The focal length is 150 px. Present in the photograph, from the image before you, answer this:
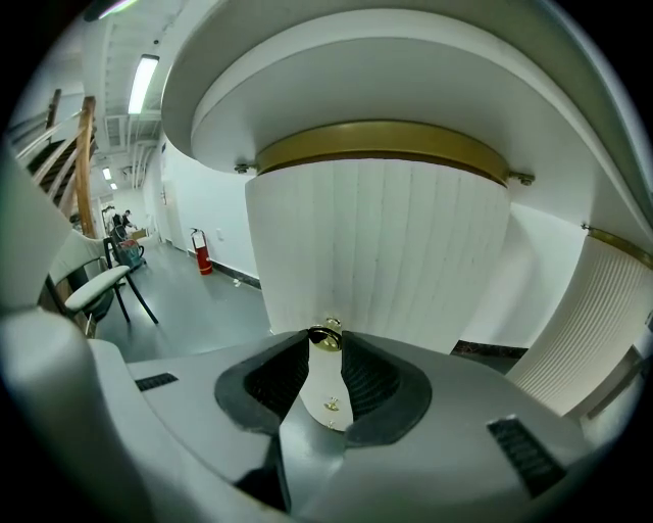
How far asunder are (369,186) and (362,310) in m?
0.095

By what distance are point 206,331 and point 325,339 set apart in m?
1.050

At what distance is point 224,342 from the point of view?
2.326 feet

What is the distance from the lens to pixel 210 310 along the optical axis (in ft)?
3.053

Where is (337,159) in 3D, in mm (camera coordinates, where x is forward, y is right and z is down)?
(92, 8, -66)

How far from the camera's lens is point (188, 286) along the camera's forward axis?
45.83 inches

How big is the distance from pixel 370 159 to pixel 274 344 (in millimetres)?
126

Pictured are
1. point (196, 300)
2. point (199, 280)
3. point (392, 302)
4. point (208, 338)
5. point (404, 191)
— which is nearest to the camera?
point (404, 191)

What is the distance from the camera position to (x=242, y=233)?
1051 millimetres

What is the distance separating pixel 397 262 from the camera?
105mm

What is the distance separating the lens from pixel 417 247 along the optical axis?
9.9 centimetres

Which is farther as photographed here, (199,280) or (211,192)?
(199,280)

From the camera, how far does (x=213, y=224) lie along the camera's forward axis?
1211mm

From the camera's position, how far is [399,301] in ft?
0.376

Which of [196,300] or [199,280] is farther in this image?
[199,280]

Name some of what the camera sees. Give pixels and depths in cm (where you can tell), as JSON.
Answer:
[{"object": "small brass knob", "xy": [327, 334], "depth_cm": 10.7}, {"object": "brass band", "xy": [383, 142]}]

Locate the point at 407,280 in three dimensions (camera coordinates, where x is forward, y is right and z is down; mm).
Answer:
(108, 62, 16)

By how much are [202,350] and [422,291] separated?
1024 mm
